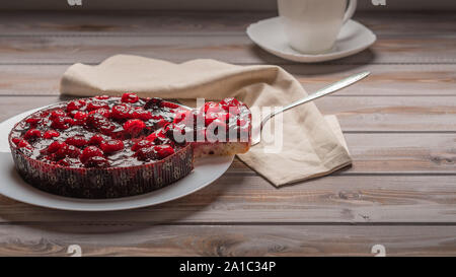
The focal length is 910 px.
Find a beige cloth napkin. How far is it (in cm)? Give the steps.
Pixel: (221, 83)
Edges: (73, 65), (347, 150)
Size in pixels = √((347 - 73)² + (150 - 65)²) = 287 px
True size ≈ 33.5 cm
Depth = focal length × true size / size in pixels = 910 × 33.5 / 287 = 106.2 cm
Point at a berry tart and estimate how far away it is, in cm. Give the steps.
Pixel: (124, 144)
Edges: (12, 154), (249, 128)
Size in pixels = √((249 - 12)² + (154 - 128)²) = 238 px
True size ≈ 23.3 cm
Depth = focal length × true size / size in pixels = 910 × 23.3 / 238 = 89.1 cm
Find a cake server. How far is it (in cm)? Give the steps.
Pixel: (307, 99)
Edges: (251, 135), (367, 71)
Size in pixels = √((367 - 251)² + (135 - 71)²) = 132 px
True size ≈ 14.3 cm
Depth = focal length × true size / size in pixels = 910 × 14.3 / 132 = 98.6 cm
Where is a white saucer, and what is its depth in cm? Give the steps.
Pixel: (283, 50)
Edges: (250, 39), (373, 43)
Size in pixels = √((373 - 250)² + (43 - 39)²) = 123 px
True size ≈ 16.6 cm
Depth = focal length × true size / size in pixels = 910 × 16.6 / 123 = 122.8 cm
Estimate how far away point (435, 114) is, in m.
1.034
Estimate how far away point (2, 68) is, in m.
1.158
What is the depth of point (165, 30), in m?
1.304
